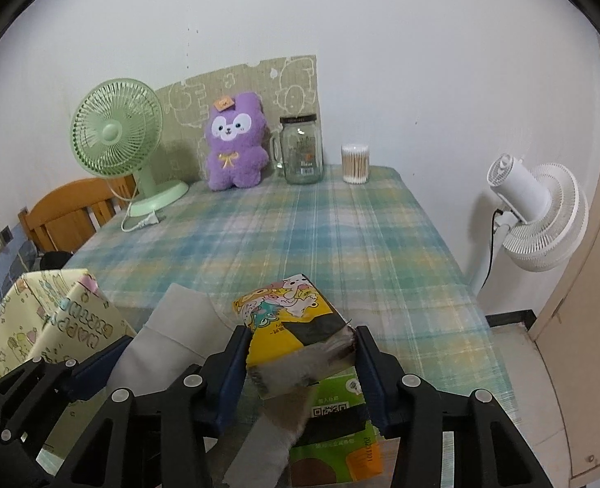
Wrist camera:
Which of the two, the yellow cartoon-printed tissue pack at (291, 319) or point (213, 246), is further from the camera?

point (213, 246)

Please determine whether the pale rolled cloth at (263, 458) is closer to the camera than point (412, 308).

yes

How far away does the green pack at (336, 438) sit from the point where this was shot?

11.2 centimeters

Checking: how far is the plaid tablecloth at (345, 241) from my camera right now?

31.9 centimeters

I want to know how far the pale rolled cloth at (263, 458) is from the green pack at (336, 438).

4.4 centimeters

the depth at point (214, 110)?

49.3 centimeters

